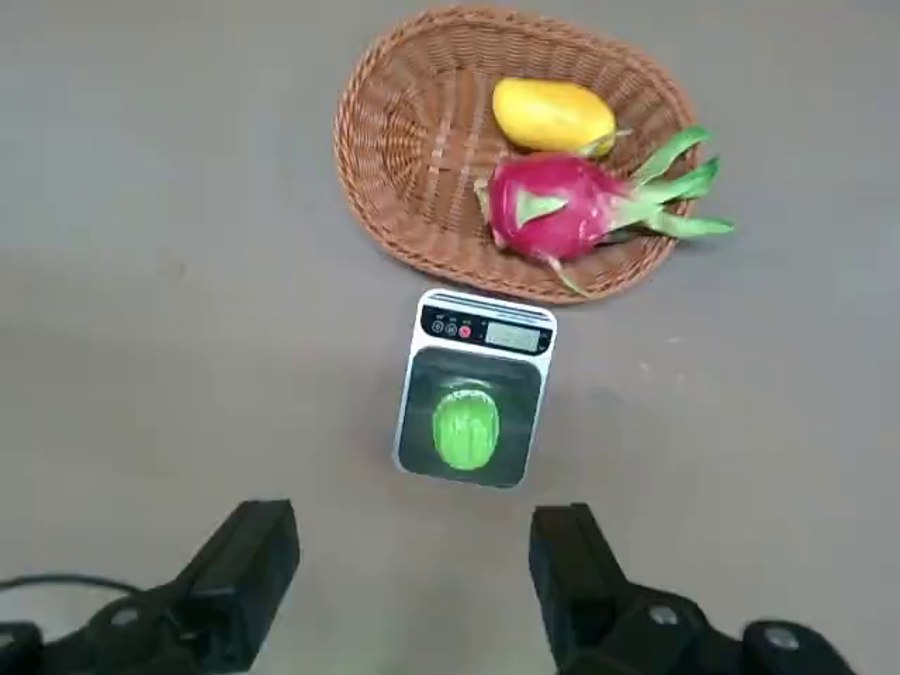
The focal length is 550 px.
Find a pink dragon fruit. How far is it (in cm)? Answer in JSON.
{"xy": [551, 204], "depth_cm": 44.6}
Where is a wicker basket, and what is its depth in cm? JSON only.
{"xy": [416, 134], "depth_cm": 56.1}
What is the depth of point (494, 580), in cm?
63.9
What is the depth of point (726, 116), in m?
0.555
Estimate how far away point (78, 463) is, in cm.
63.2
